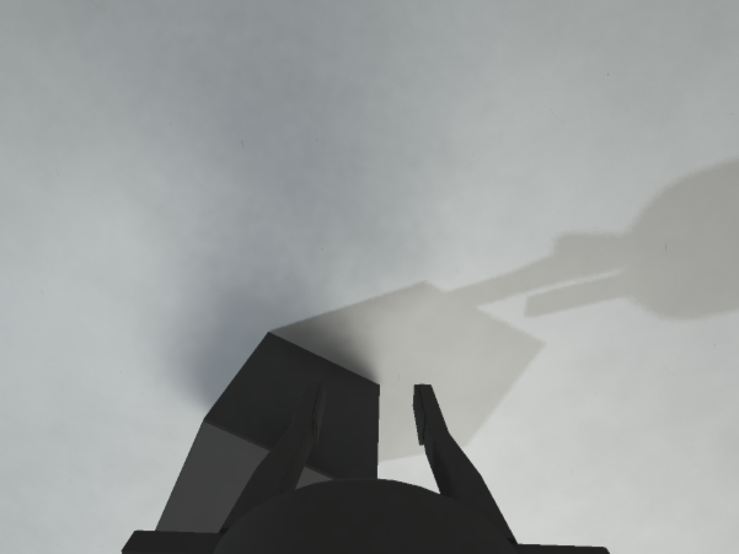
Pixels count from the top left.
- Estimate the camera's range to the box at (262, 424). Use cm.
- Roughly 15.1 cm.
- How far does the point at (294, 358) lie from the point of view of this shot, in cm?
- Roughly 20.4 cm.
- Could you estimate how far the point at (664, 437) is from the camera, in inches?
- Roughly 8.9 in.
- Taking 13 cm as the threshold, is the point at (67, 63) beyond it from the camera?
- Yes.
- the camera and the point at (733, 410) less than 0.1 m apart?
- No.
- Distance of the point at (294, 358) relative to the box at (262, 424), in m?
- Roughly 0.056 m.
